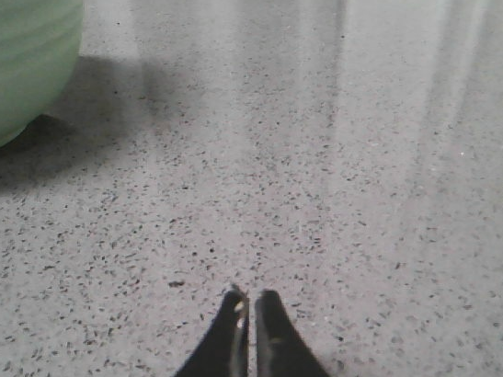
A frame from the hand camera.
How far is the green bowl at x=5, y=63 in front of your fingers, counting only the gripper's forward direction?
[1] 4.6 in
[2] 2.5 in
1

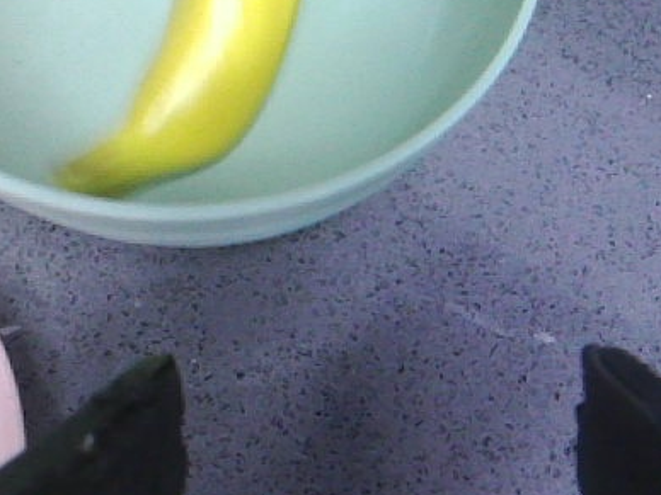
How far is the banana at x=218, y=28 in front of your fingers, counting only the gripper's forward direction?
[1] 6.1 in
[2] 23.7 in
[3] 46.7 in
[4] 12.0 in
1

